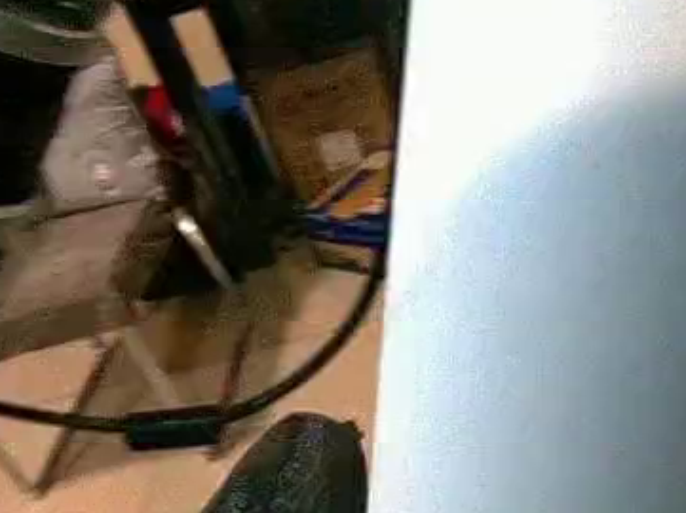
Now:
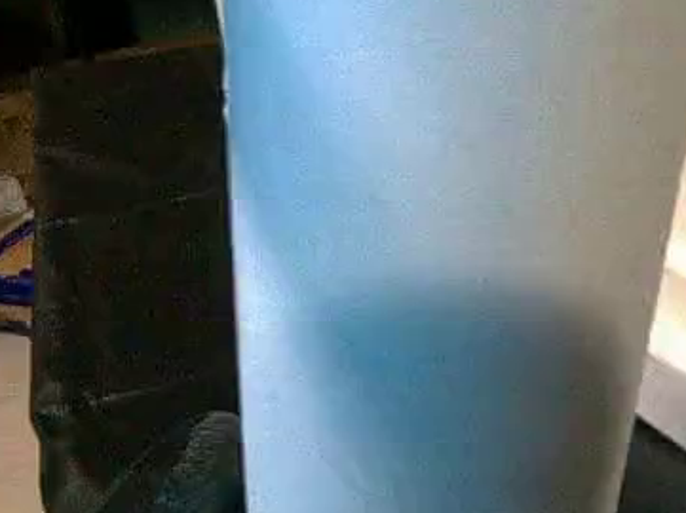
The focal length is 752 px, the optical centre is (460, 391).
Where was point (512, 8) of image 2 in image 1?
out of view
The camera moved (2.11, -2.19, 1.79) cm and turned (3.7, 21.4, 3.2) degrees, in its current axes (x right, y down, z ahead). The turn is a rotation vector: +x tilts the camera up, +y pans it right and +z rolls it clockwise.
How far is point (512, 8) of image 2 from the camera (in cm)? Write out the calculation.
In image 1: out of view, so can't triangulate
Depth by eye ~ 5.0 cm
